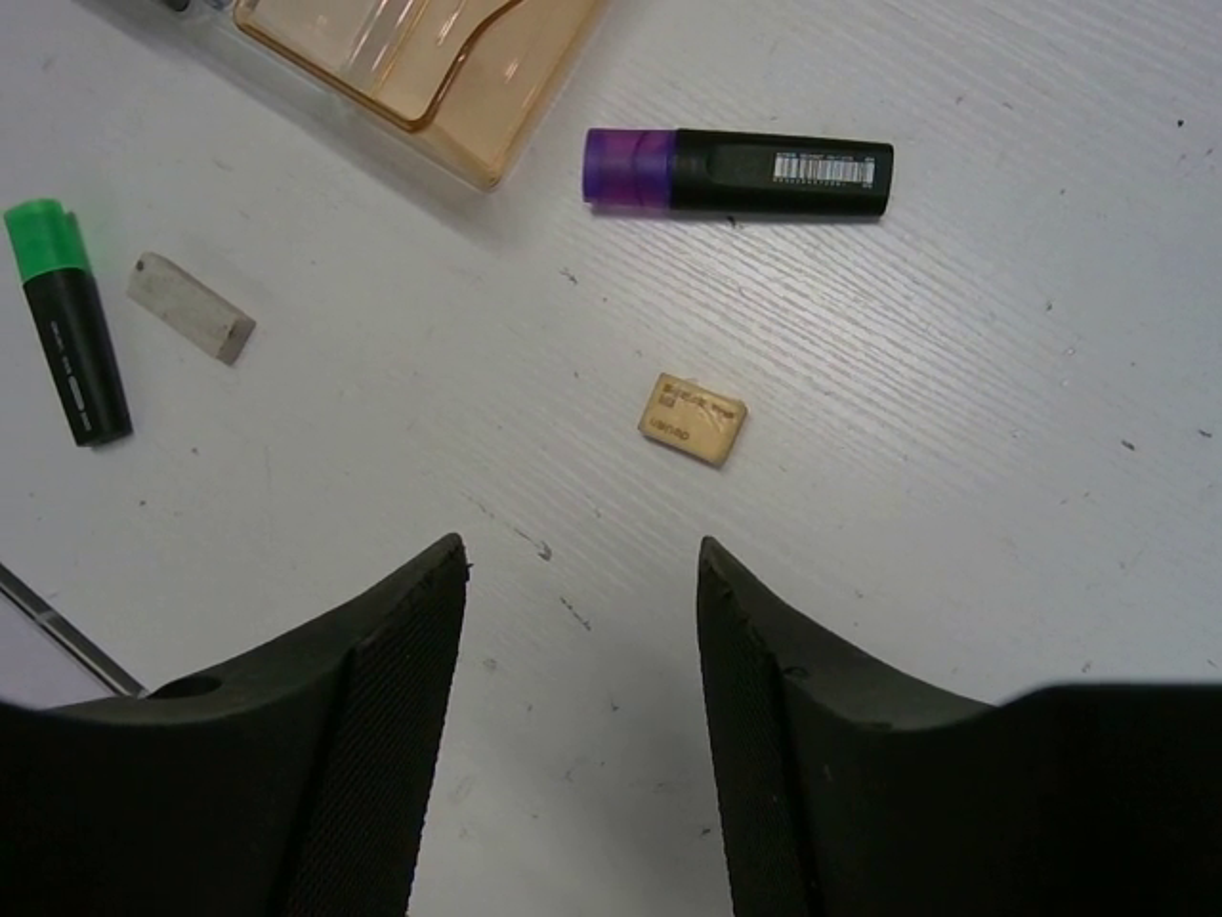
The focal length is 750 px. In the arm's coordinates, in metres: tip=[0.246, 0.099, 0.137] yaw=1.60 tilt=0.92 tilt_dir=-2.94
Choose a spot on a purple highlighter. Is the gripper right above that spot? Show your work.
Purple highlighter: at (638, 170)
Spot straight below the gripper: (669, 521)
Offset right in the picture ≈ -0.008 m
Offset up in the picture ≈ 0.122 m
Picture right, in the arm's axes = (cos(yaw), sin(yaw)) = (cos(1.60), sin(1.60)) = (-0.029, 1.000)
Picture up, in the arm's axes = (-sin(yaw), cos(yaw)) = (-1.000, -0.029)
Move = offset right · picture right + offset up · picture up = -0.008 · (-0.029, 1.000) + 0.122 · (-1.000, -0.029) = (-0.122, -0.012) m
Target = tip + move = (0.246, 0.099) + (-0.122, -0.012) = (0.124, 0.087) m
Length of the move = √((-0.122)² + (-0.012)²) = 0.123 m
Lined up (within 0.02 m)? 0.123 ≥ 0.02, so no
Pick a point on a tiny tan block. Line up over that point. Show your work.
Tiny tan block: at (697, 421)
Spot straight below the gripper: (669, 521)
Offset right in the picture ≈ 0.012 m
Offset up in the picture ≈ 0.036 m
Picture right, in the arm's axes = (cos(yaw), sin(yaw)) = (cos(1.60), sin(1.60)) = (-0.029, 1.000)
Picture up, in the arm's axes = (-sin(yaw), cos(yaw)) = (-1.000, -0.029)
Move = offset right · picture right + offset up · picture up = 0.012 · (-0.029, 1.000) + 0.036 · (-1.000, -0.029) = (-0.036, 0.011) m
Target = tip + move = (0.246, 0.099) + (-0.036, 0.011) = (0.210, 0.110) m
Length of the move = √((-0.036)² + 0.011²) = 0.038 m
Lined up already (within 0.02 m)? 0.038 ≥ 0.02, so no
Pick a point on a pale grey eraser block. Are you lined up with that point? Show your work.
Pale grey eraser block: at (163, 287)
Spot straight below the gripper: (669, 521)
Offset right in the picture ≈ -0.208 m
Offset up in the picture ≈ 0.093 m
Picture right, in the arm's axes = (cos(yaw), sin(yaw)) = (cos(1.60), sin(1.60)) = (-0.029, 1.000)
Picture up, in the arm's axes = (-sin(yaw), cos(yaw)) = (-1.000, -0.029)
Move = offset right · picture right + offset up · picture up = -0.208 · (-0.029, 1.000) + 0.093 · (-1.000, -0.029) = (-0.087, -0.211) m
Target = tip + move = (0.246, 0.099) + (-0.087, -0.211) = (0.159, -0.112) m
Length of the move = √((-0.087)² + (-0.211)²) = 0.228 m
Lined up (within 0.02 m)? 0.228 ≥ 0.02, so no
